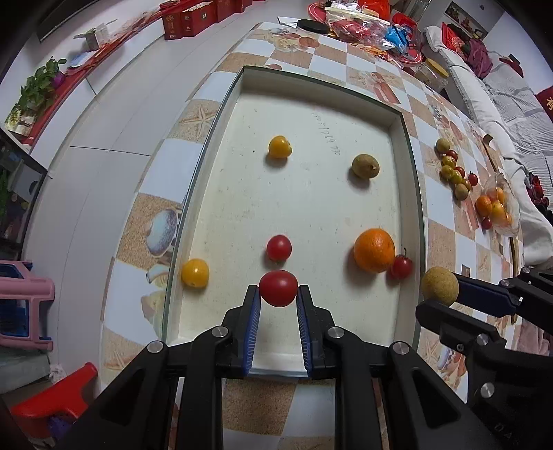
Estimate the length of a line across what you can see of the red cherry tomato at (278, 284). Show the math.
Physical span ≈ 2.1 cm
Endpoints: (269, 303), (286, 271)
Span in the image = √((286 − 269)² + (303 − 271)²) = 36 px
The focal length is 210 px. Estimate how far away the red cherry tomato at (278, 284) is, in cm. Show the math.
Depth = focal length × physical span ÷ span in the image = 210 × 2.1 ÷ 36 = 12.2 cm
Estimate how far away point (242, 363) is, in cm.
6.8
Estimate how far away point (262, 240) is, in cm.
18.1
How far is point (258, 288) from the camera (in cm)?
12.0
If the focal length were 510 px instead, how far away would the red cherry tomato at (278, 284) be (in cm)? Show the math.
Depth = focal length × physical span ÷ span in the image = 510 × 2.1 ÷ 36 = 29.8 cm
